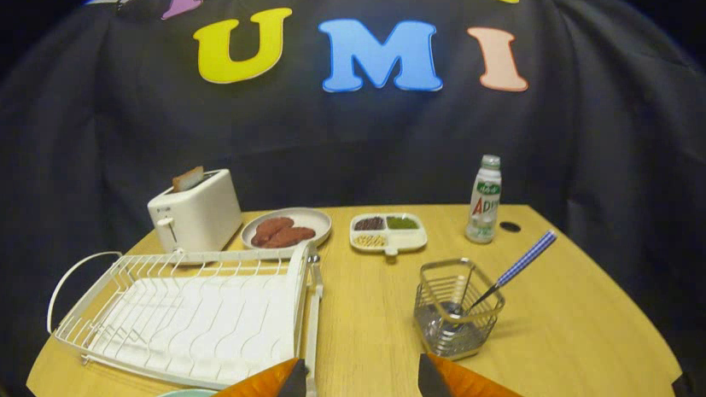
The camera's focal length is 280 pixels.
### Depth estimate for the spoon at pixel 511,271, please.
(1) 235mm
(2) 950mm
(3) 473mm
(1)

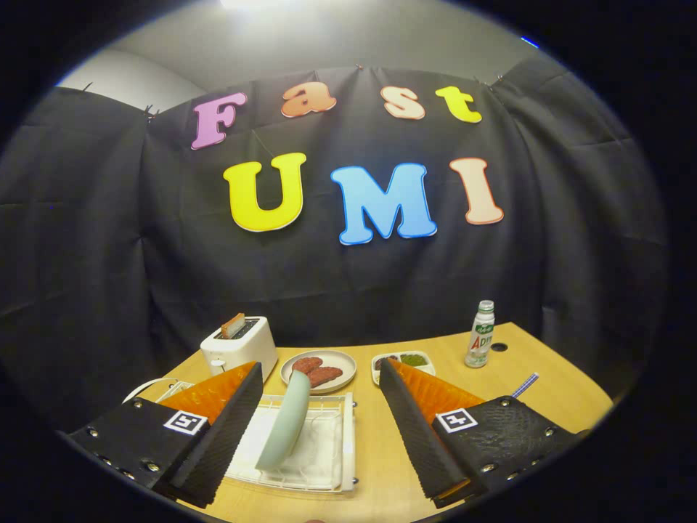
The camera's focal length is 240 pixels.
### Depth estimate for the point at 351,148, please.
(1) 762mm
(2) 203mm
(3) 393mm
(1)

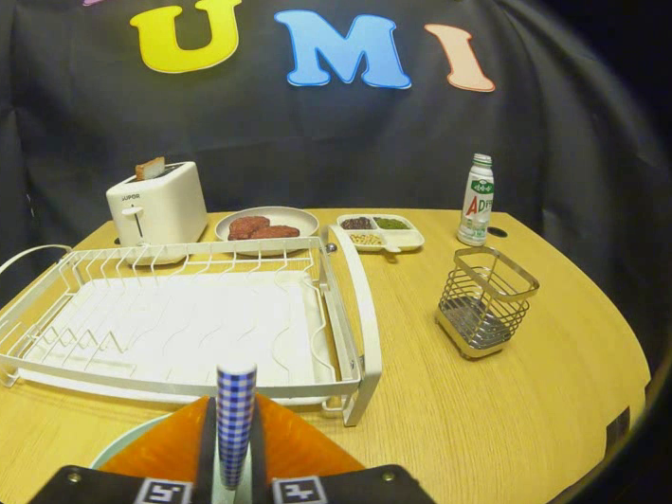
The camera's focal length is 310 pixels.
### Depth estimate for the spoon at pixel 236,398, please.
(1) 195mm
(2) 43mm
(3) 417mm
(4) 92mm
(4)

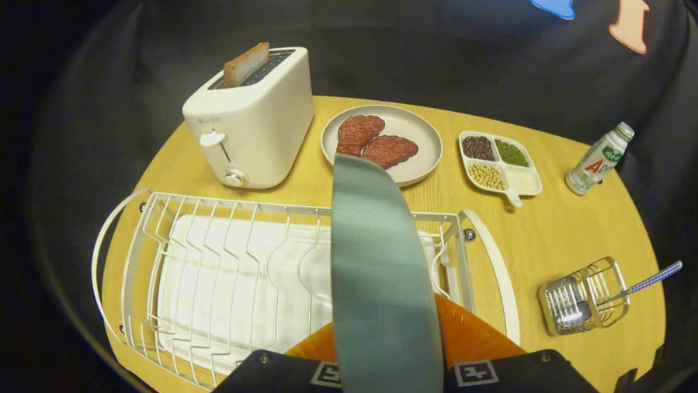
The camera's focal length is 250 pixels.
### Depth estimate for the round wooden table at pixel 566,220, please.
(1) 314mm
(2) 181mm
(1)

